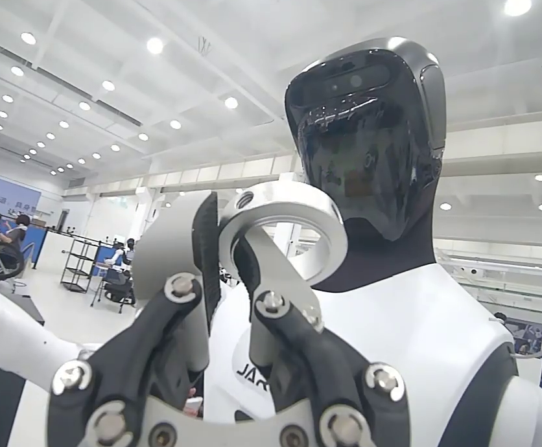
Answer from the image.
[request] Can you tell me whether the spot at <351, 6> or the spot at <78, 44> is closer to the camera?
[reply] the spot at <351, 6>
[request] Measure the spot at <78, 44> to the spot at <351, 6>, straight line. Use feet. Round it.
[reply] approx. 14ft
[request] Which one is closer up, the spot at <100, 378> or the spot at <110, 152>?
[reply] the spot at <100, 378>
